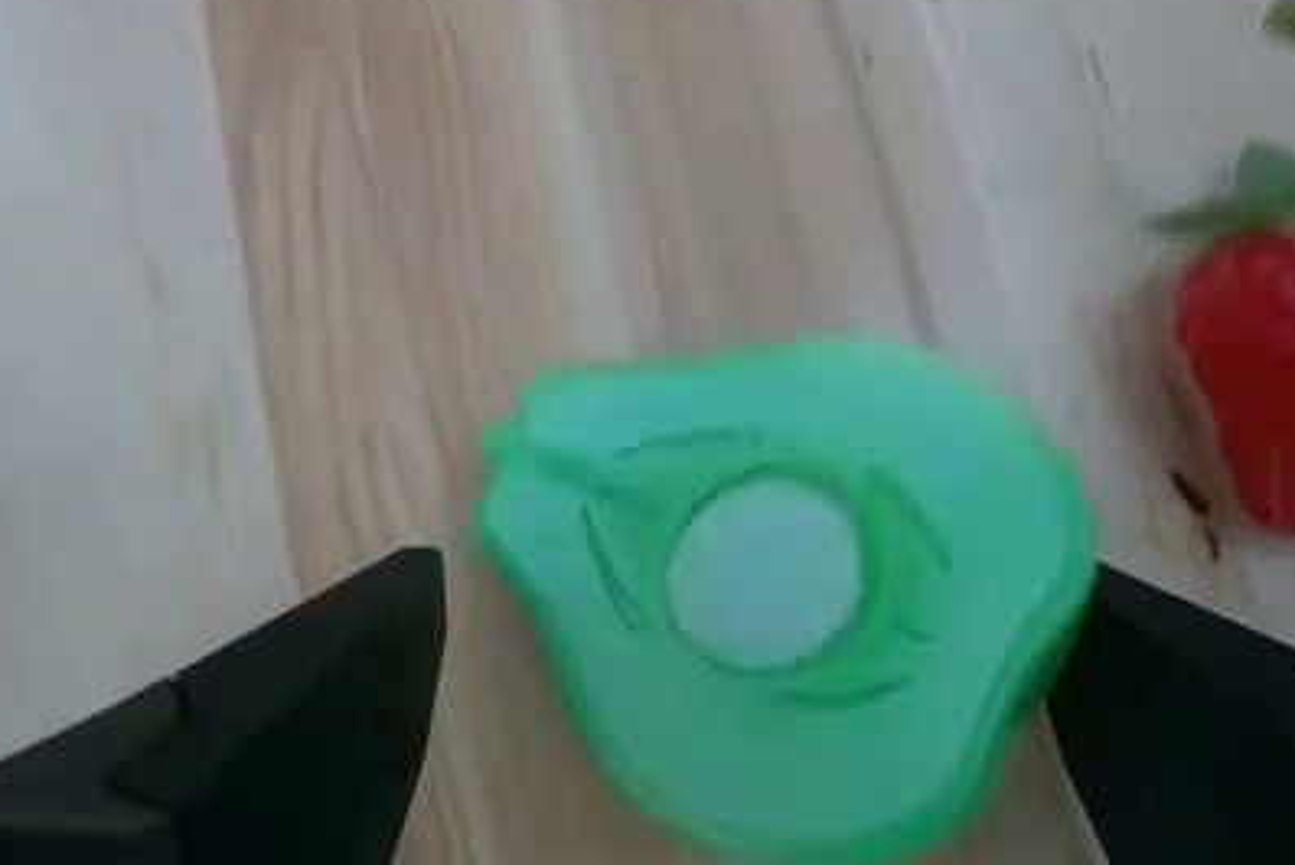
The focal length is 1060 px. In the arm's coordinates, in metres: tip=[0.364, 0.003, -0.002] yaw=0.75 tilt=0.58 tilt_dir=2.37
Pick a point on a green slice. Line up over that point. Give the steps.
Green slice: pixel (787, 527)
Where the gripper would land: (743, 590)
Gap right in the picture ≈ 0.002 m
Gap up in the picture ≈ 0.004 m
Picture right, in the arm's axes = (cos(yaw), sin(yaw)) = (cos(0.75), sin(0.75)) = (0.732, 0.682)
Picture up, in the arm's axes = (-sin(yaw), cos(yaw)) = (-0.682, 0.732)
Move = gap right × picture right + gap up × picture up = 0.002 × (0.732, 0.682) + 0.004 × (-0.682, 0.732) = (-0.001, 0.004) m
Target = tip + move = (0.364, 0.003) + (-0.001, 0.004) = (0.363, 0.007) m
Distance to move = √((-0.001)² + 0.004²) = 0.004 m
Lined up before moving (within 0.02 m)? 0.004 < 0.02, so yes
